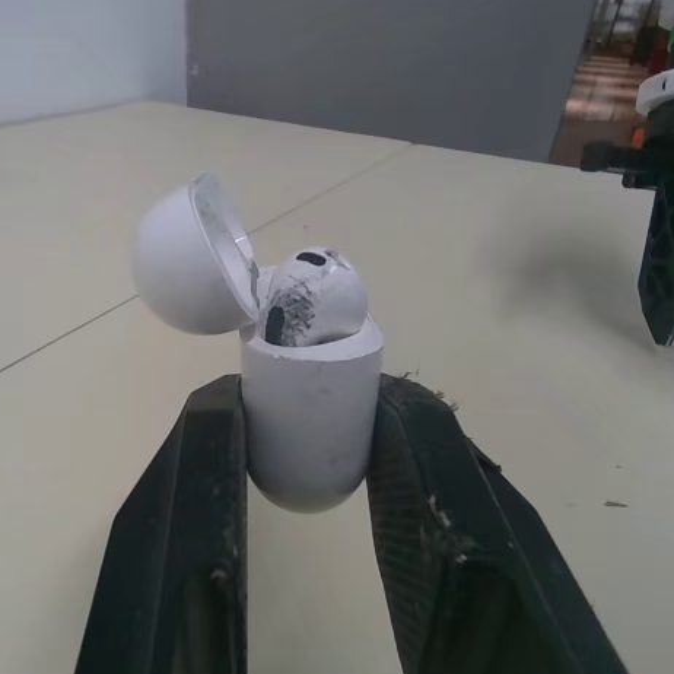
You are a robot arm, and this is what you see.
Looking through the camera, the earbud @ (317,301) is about 3 inches away.
